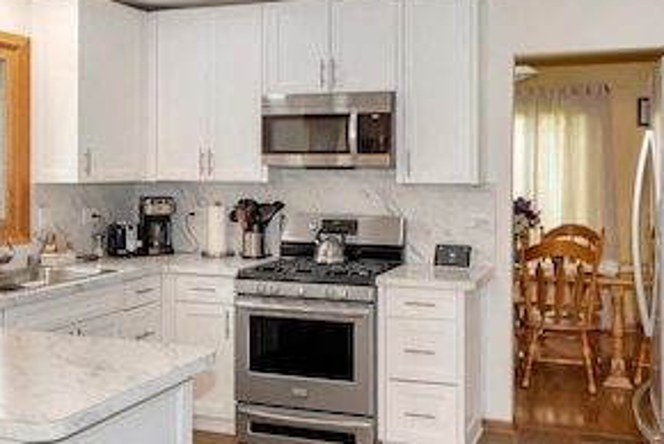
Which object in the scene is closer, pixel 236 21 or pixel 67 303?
pixel 67 303

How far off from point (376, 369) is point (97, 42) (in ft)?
7.49

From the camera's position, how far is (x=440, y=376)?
12.3 feet

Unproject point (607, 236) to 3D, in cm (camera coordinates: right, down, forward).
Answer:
(237, 12, 644)

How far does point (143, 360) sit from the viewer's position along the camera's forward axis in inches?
81.0

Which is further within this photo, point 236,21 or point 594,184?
point 594,184

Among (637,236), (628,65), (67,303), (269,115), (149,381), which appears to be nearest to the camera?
(149,381)

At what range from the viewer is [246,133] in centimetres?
428

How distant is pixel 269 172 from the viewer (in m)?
4.33

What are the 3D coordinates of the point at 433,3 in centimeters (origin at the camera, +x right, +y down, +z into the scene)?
(53, -114, 383)

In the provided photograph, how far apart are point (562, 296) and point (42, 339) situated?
363 cm

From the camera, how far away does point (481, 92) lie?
4.03 meters

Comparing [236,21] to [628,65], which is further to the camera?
[628,65]

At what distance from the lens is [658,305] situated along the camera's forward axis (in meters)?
2.27

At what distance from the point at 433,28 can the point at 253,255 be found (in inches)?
67.4

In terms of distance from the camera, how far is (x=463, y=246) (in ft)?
13.7

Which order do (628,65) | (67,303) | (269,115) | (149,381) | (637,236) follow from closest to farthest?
(149,381), (637,236), (67,303), (269,115), (628,65)

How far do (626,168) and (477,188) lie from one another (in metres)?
2.89

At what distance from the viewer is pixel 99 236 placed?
4502mm

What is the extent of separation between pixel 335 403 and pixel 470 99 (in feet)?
5.54

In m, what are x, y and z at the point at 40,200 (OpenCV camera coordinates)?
(-1.57, -0.12, 4.09)

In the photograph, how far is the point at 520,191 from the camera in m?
6.74

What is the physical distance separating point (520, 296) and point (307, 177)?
181 cm
